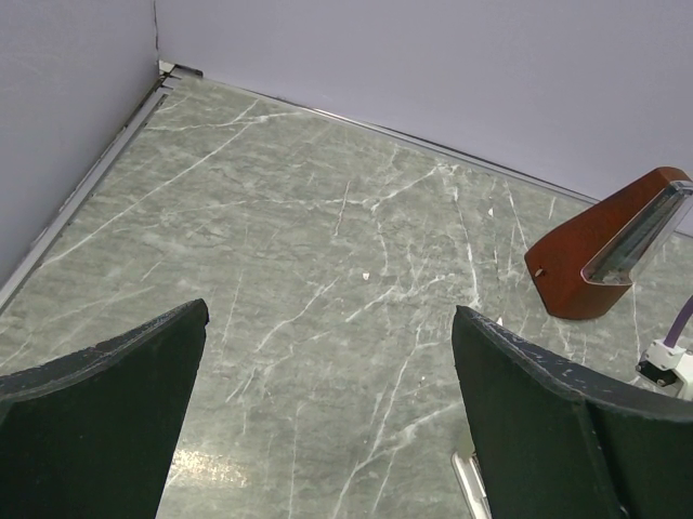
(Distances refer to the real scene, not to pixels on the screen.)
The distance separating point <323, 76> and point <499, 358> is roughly 24.8 in.
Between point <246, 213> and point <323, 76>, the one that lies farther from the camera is point <323, 76>.
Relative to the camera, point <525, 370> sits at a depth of 3.5 in.
